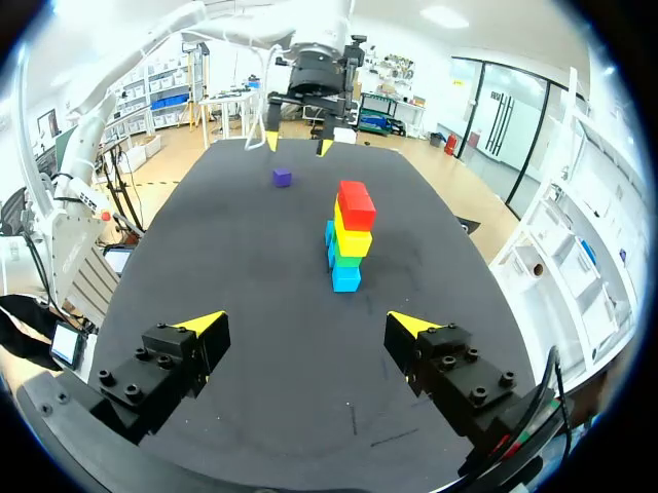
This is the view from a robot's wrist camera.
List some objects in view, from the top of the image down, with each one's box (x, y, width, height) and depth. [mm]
white table: [198, 90, 61, 59]; 1807 mm
red fire extinguisher: [444, 134, 14, 22]; 3626 mm
purple cube: [272, 168, 20, 20]; 445 mm
red block: [338, 181, 30, 15]; 257 mm
red block: [338, 191, 38, 40]; 224 mm
yellow block: [334, 200, 38, 58]; 240 mm
blue block: [325, 220, 9, 28]; 331 mm
green block: [335, 241, 27, 27]; 265 mm
blue block: [332, 266, 29, 27]; 270 mm
yellow block: [388, 311, 57, 27]; 82 mm
yellow block: [173, 311, 52, 25]; 80 mm

